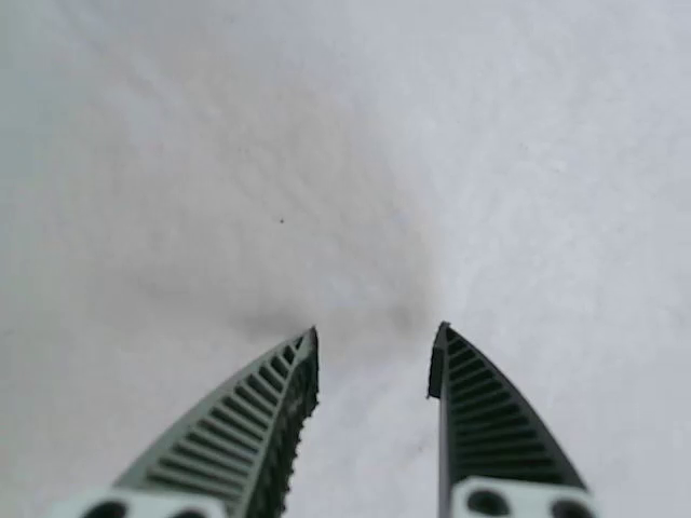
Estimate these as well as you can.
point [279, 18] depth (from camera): 134 millimetres.
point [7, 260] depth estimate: 140 millimetres.
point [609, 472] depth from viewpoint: 163 millimetres.
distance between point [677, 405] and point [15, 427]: 210 millimetres.
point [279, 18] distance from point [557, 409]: 146 millimetres.
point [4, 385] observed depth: 146 millimetres.
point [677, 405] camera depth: 160 millimetres.
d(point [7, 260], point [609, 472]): 199 millimetres.
